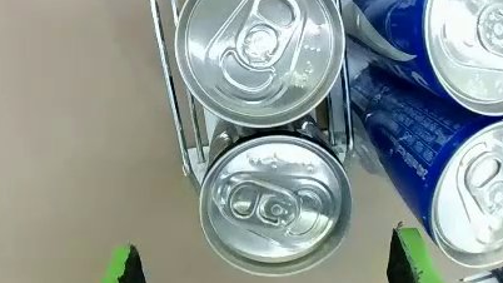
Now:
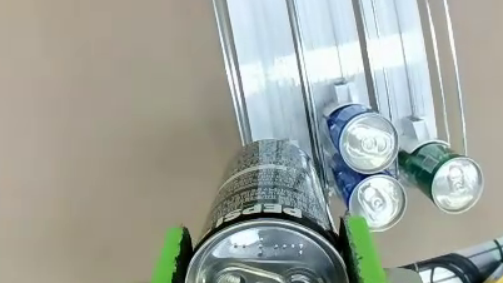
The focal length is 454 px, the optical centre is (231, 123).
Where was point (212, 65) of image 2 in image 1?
out of view
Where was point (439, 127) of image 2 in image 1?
out of view
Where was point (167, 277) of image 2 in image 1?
on the gripper
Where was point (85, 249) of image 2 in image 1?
out of view
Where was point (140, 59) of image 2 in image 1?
out of view
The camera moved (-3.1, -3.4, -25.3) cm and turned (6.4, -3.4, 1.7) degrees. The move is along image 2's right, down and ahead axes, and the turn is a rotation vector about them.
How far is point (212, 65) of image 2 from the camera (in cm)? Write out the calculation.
Same point in image 1: out of view, so can't triangulate
Estimated depth ≈ 51.1 cm
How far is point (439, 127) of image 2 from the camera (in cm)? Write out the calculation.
Same point in image 1: out of view, so can't triangulate
Estimated depth ≈ 50.2 cm
